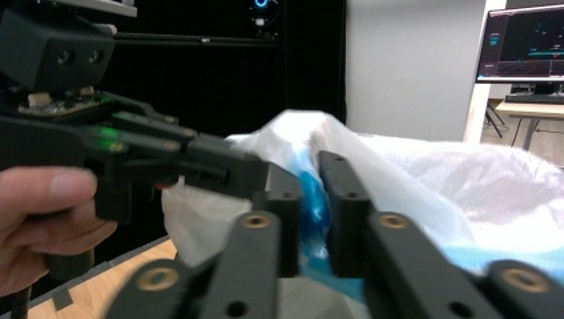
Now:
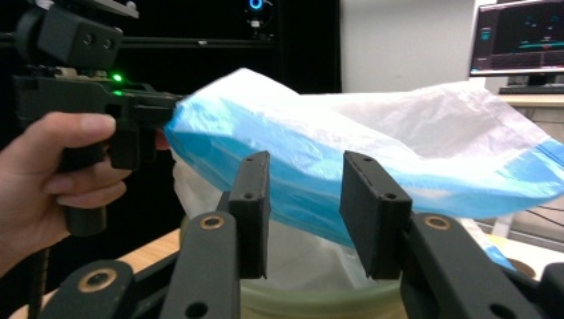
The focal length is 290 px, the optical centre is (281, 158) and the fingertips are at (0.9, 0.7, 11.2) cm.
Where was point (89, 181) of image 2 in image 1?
[69, 229]
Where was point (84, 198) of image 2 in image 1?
[64, 246]
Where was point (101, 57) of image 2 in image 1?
[85, 75]
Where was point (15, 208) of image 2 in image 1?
out of view
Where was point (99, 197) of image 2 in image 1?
[83, 242]
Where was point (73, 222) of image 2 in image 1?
[53, 266]
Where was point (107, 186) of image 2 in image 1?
[92, 230]
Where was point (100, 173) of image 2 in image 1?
[81, 219]
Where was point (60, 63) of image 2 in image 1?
[25, 88]
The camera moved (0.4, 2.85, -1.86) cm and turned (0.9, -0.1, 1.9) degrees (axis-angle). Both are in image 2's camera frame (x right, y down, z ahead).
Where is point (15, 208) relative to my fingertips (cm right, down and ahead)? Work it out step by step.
In image 1: out of view, so can't triangulate
Depth: about 17.7 cm
Right of the camera: about -16.4 cm
Down from the camera: about 3.0 cm
Offset = (right, down, depth) - fingertips = (-16.4, 3.0, 17.7) - (0.9, 0.7, 11.2) = (-17.3, 2.3, 6.5) cm
If I closed now, would that point be between the fingertips? no
